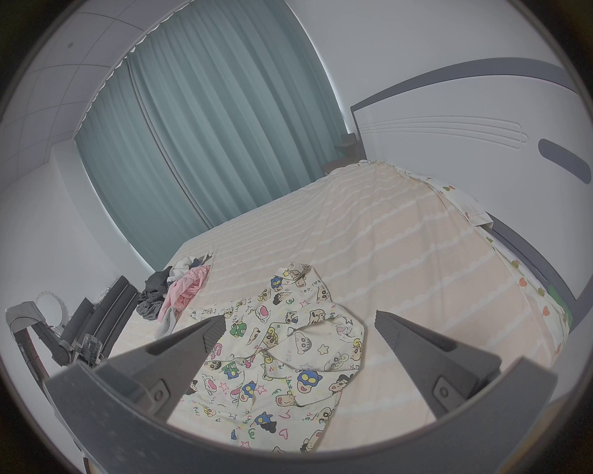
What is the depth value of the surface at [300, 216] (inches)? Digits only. 32.8
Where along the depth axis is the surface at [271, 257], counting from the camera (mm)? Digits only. 644
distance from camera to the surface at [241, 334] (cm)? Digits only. 38.0
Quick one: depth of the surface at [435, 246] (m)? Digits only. 0.284
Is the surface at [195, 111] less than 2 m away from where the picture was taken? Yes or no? Yes.
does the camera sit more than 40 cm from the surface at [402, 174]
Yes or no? Yes.
